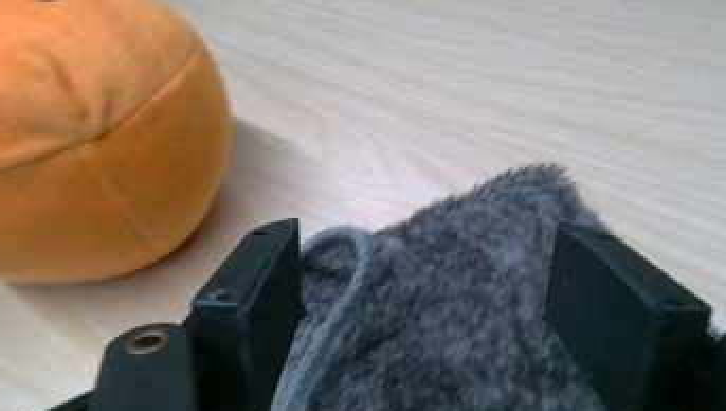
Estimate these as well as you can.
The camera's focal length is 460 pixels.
**Question:** Okay, pixel (274,371) versus pixel (722,242): which one's closer to the camera?
**Answer:** pixel (274,371)

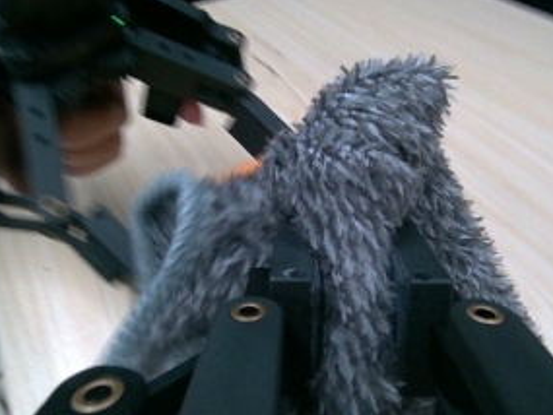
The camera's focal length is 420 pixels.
**Question:** Okay, pixel (140,183) versus pixel (222,35): which one's closer to the camera?
**Answer:** pixel (222,35)

